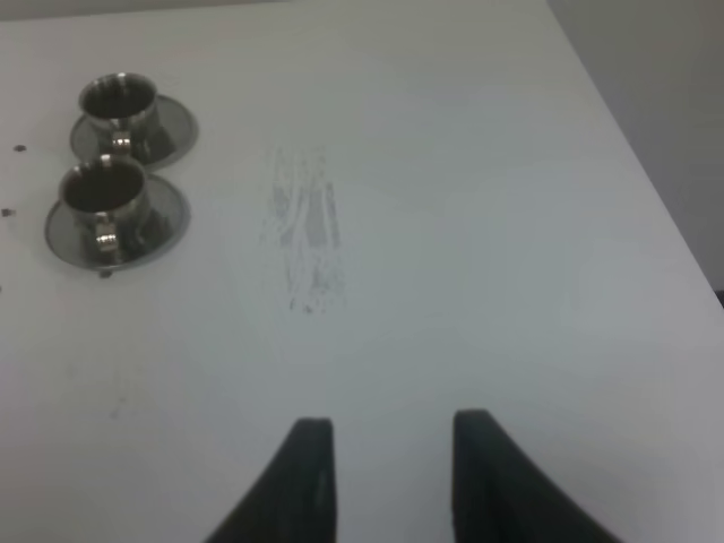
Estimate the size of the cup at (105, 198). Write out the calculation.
Physical size ≈ 6.7 cm
Opposite edges: (96, 159), (118, 254)
Apparent size = √((118 - 96)² + (254 - 159)²) = 98 px
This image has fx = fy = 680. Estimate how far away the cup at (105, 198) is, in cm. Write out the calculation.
Distance from the camera = focal length · physical size / apparent size = 680 · 6.7 / 98 = 46.5 cm
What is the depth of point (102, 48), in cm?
63.2
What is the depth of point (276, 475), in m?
0.095
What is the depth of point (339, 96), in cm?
59.3
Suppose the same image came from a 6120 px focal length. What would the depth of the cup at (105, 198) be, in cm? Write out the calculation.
Distance from the camera = focal length · physical size / apparent size = 6120 · 6.7 / 98 = 418.4 cm
